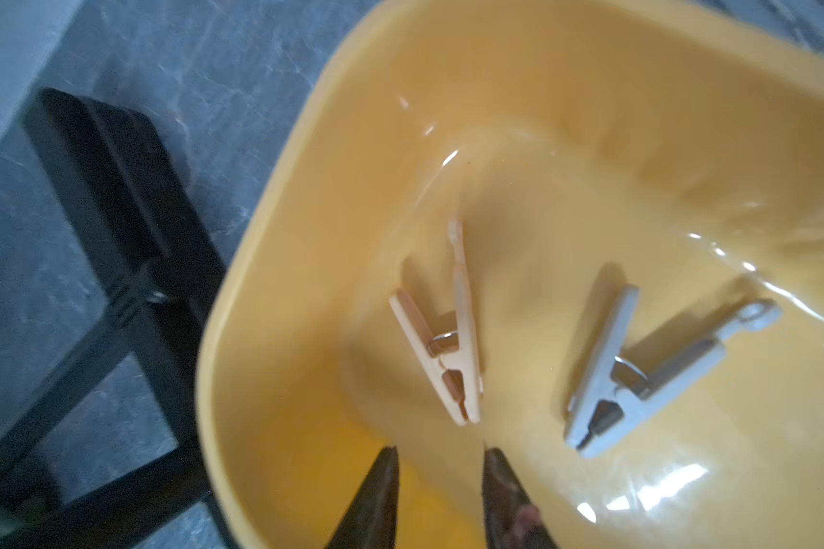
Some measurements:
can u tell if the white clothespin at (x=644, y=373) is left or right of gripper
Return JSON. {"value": "right"}
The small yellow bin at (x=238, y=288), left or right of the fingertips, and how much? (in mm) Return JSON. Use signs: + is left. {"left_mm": 66}
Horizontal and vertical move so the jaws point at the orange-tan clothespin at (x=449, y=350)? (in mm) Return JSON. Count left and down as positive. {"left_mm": -1, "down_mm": -3}
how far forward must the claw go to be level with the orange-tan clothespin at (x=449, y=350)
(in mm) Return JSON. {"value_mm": 45}
